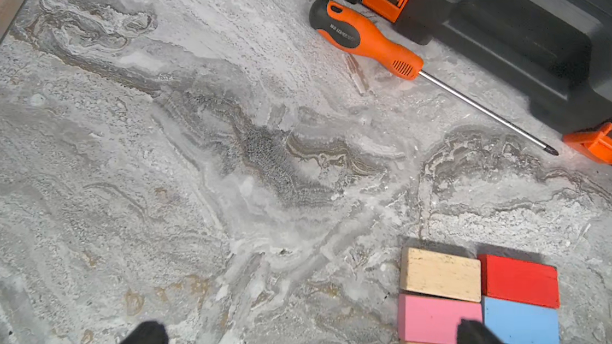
**Relative to the gripper, is the orange-handled screwdriver on the left? Return JSON.**
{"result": false}

**Is the fingertip distance to the screwdriver shaft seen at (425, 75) shorter than 16 centimetres? Return JSON.**
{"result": false}

**Distance from the jaw tips to the orange-handled screwdriver along the approach axis (centimetres)? Return JSON.**
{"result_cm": 26.1}

**how far up or down should you move the gripper, in its own frame, to line up on the orange-handled screwdriver (centimetres)? Return JSON. Count down as positive.**
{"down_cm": -2.3}

